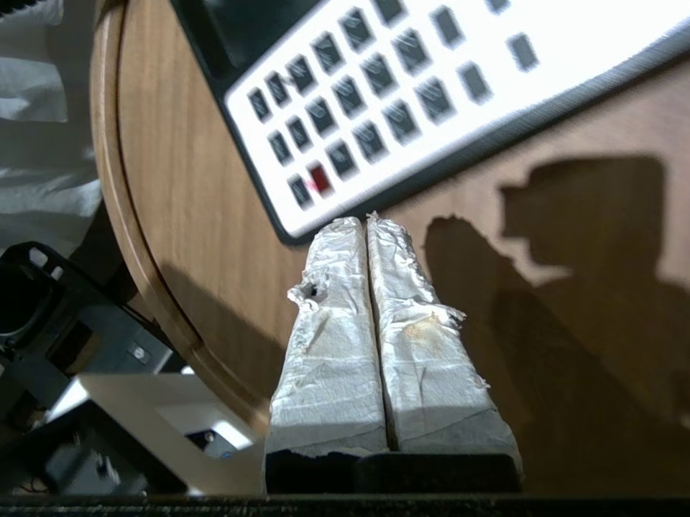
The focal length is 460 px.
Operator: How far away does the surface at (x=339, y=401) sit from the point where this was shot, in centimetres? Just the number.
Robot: 7.6
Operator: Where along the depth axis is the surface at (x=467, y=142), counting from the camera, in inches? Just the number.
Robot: 6.4
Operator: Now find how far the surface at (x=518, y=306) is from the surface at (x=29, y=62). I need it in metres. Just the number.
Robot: 0.473
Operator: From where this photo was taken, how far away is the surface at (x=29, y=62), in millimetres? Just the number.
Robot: 416
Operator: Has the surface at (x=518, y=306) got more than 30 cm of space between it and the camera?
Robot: No.
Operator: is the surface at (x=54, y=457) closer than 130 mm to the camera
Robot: No.
